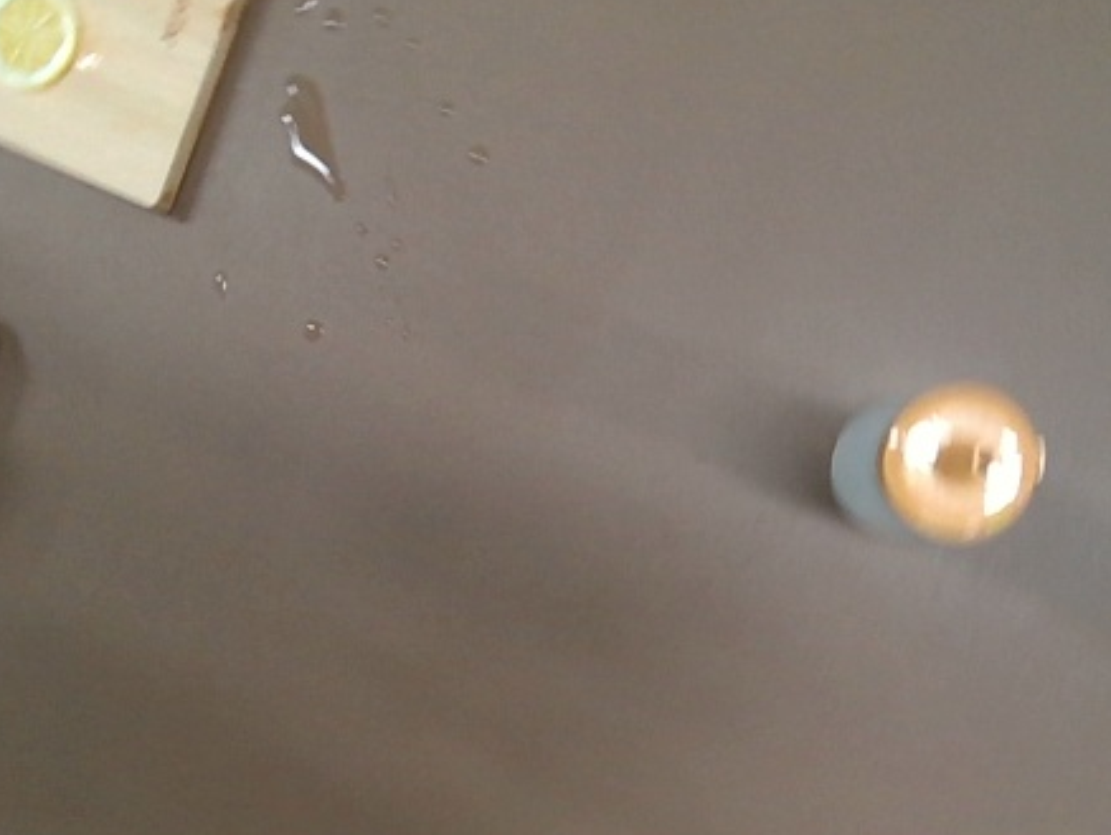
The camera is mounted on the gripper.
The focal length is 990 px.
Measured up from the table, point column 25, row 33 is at 1.9 cm.
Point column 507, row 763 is 0.0 cm above the table.
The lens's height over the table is 52.0 cm.
